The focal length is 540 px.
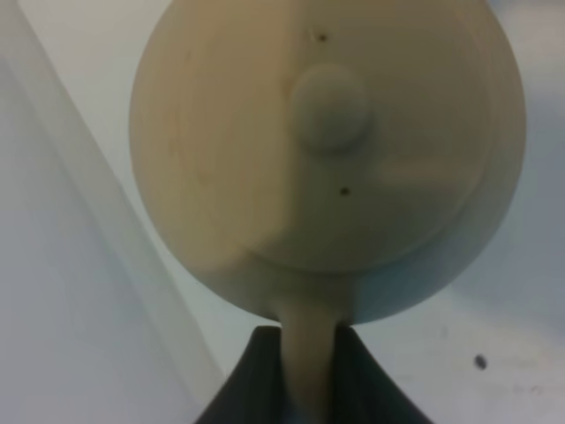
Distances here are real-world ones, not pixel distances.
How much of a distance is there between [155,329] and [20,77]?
0.648ft

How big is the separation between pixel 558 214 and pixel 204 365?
28.4cm

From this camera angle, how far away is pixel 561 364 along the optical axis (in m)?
0.213

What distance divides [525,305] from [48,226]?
0.295 m

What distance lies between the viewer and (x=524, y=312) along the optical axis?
21.4 centimetres

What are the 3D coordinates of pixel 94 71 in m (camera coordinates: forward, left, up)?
(0.328, 0.113, 0.083)

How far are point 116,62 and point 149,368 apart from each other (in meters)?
0.224

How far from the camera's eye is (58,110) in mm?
361

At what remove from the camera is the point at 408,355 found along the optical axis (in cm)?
26.9

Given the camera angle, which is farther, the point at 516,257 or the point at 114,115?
the point at 114,115

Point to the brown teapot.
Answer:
[318, 159]

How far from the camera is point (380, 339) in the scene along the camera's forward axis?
0.276 m

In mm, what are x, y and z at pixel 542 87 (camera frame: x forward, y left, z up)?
(170, -82, 38)

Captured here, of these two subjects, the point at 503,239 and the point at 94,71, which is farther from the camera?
the point at 94,71

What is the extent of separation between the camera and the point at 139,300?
394 millimetres

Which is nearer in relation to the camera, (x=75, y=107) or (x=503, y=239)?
(x=503, y=239)

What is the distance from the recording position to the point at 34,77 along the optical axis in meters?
0.358

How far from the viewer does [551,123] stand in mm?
174
